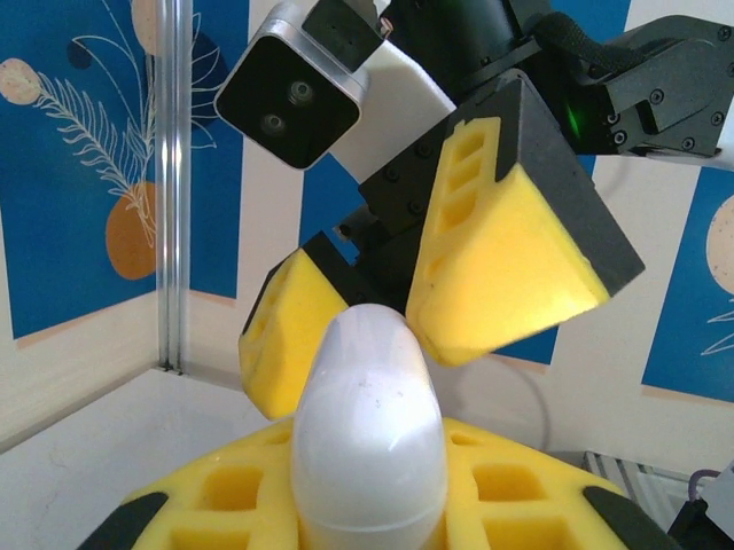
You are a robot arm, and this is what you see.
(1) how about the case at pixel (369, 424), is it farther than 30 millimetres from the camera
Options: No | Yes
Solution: Yes
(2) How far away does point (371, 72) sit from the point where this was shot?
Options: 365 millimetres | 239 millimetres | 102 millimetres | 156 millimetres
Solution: 156 millimetres
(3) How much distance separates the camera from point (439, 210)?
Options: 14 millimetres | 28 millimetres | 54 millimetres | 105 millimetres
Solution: 105 millimetres
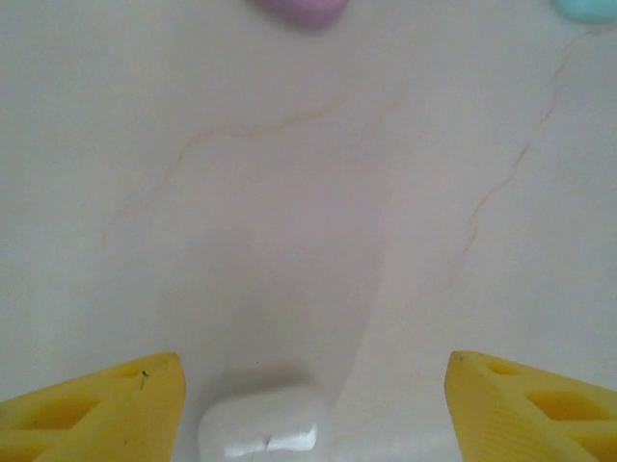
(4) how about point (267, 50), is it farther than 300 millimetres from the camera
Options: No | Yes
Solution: No
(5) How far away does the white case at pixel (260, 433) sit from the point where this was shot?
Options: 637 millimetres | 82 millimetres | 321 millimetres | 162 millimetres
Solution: 162 millimetres
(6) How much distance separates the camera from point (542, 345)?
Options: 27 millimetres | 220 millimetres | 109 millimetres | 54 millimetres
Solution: 220 millimetres
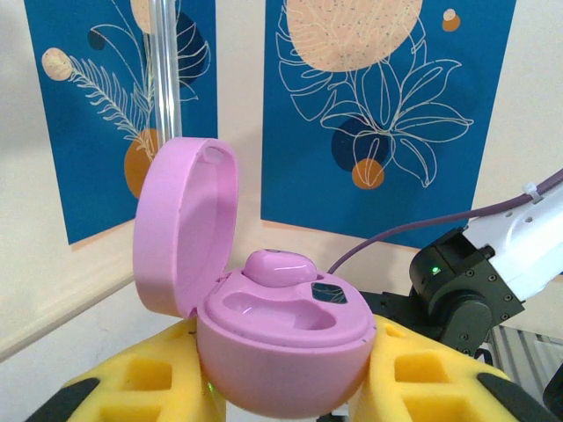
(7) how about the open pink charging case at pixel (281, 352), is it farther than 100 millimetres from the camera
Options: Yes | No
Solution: No
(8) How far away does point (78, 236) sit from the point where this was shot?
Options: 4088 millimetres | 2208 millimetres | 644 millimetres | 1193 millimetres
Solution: 644 millimetres
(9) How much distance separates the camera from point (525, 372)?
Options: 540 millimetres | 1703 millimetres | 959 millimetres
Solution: 540 millimetres
